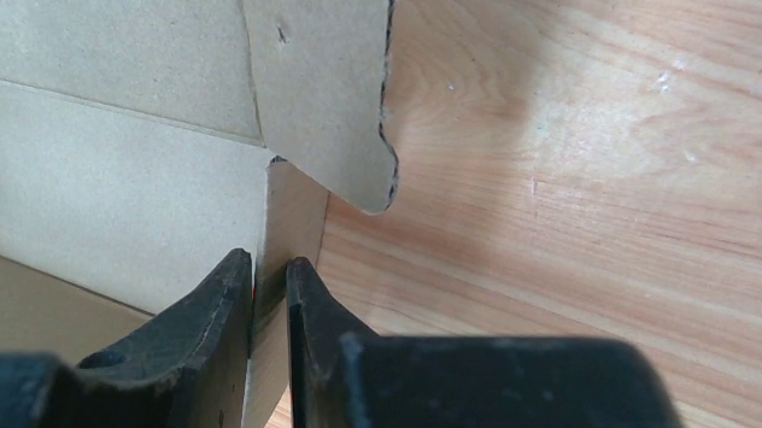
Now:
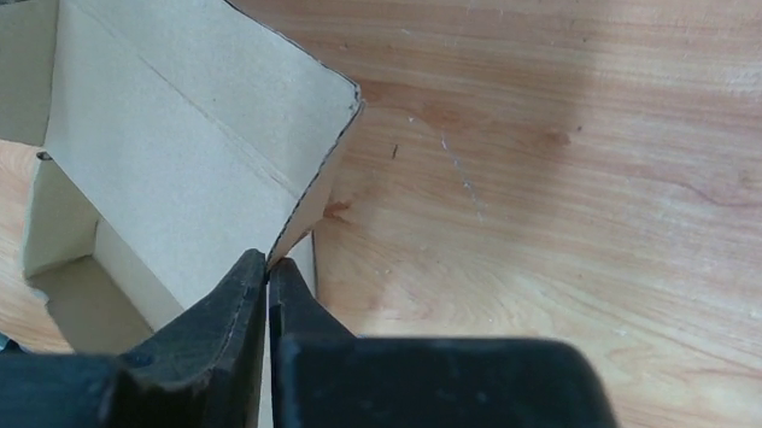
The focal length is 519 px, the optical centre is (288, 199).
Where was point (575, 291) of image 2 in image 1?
[597, 21]
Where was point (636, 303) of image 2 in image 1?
[695, 33]
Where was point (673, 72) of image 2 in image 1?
out of view
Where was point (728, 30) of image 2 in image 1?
out of view
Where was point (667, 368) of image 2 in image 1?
[726, 141]
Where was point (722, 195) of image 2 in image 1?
out of view
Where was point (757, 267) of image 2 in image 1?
out of view
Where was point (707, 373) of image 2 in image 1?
out of view
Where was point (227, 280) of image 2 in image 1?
on the gripper
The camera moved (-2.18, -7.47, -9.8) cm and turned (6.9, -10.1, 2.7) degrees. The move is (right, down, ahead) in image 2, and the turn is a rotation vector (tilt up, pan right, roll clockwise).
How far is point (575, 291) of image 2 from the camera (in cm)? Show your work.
Same point in image 1: (597, 21)
Lens distortion: small
Corrected for the turn = (597, 21) rotated by (-6.9, 10.1, -2.7) degrees = (713, 53)
Shift in y = 53 - 291 = -238 px
Pixels from centre = 53 - 199 = -146 px
Depth = (focal length * move down - pixels from centre * move ahead) / shift = (519 * (-7.47) - (-146) * (-9.8)) / (-238) = (-3876.93 - 1430.8) / (-238) = -5307.73 / (-238) = 22.3 cm
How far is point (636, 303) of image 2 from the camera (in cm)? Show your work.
Same point in image 1: (695, 33)
Lens distortion: small
Corrected for the turn = (695, 33) rotated by (-6.9, 10.1, -2.7) degrees = (840, 54)
Shift in y = 54 - 303 = -249 px
Pixels from centre = 54 - 199 = -145 px
Depth = (focal length * move down - pixels from centre * move ahead) / shift = (519 * (-7.47) - (-145) * (-9.8)) / (-249) = (-3876.93 - 1421) / (-249) = -5297.93 / (-249) = 21.3 cm
